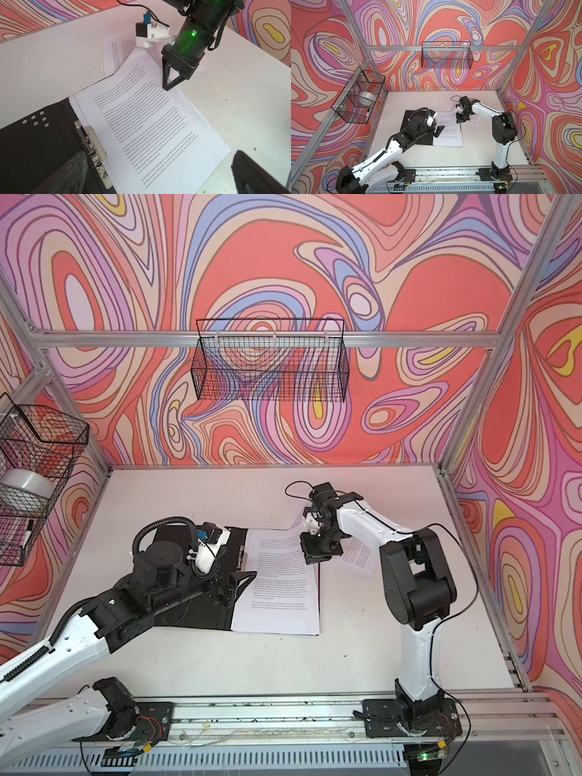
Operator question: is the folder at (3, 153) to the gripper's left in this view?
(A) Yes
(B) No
(A)

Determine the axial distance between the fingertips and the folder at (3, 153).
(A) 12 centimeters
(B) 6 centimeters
(A)

